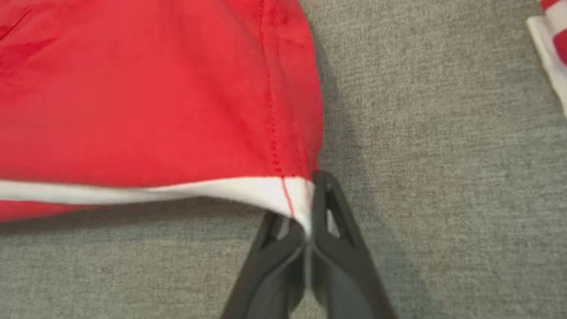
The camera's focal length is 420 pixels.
Distance of the surface at column 426, row 68 relative to the surface at column 485, row 5? Answer: 2.9 centimeters
Is the surface at column 426, row 68 more than 20 centimeters from where the picture was taken? Write 1 for yes and 0 for no. Answer: 0
Find the depth of the surface at column 485, row 5. Answer: 13.5 centimeters
Estimate the distance between the camera and the surface at column 512, row 47. Answer: 12.6 centimeters
The surface at column 468, row 270 or the surface at column 105, row 101: which one is farther away from the camera? Answer: the surface at column 105, row 101
How far away does the surface at column 17, row 173 sit from the point where this was shot? Answer: 17.5 centimeters
camera to the surface at column 215, row 230 distance pls Answer: 15.1 centimeters
